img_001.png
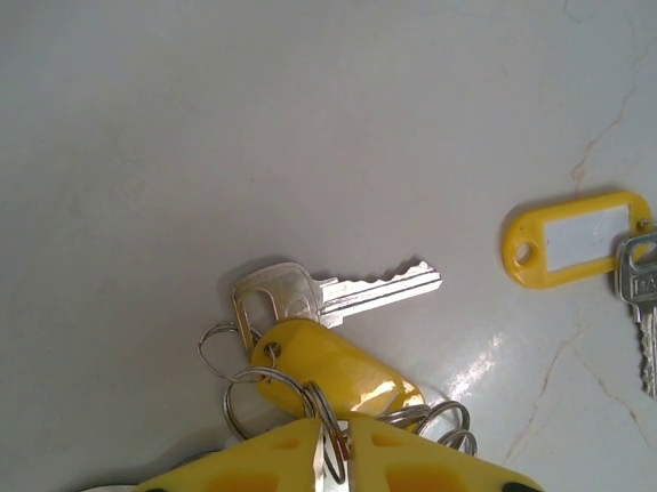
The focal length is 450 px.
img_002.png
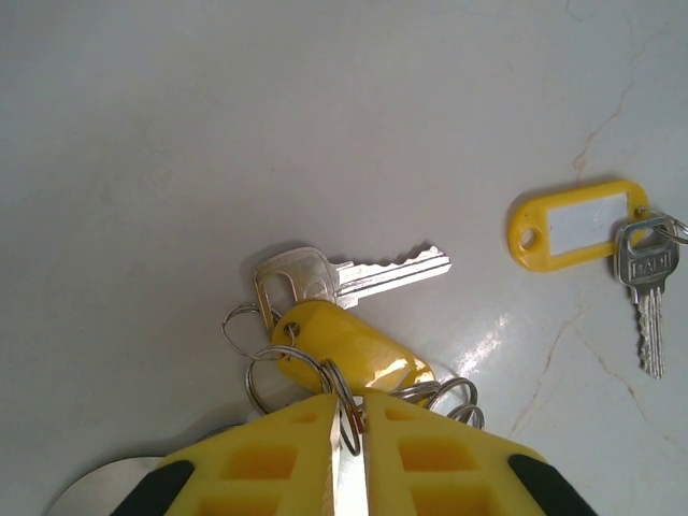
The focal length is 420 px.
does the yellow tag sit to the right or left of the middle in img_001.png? right
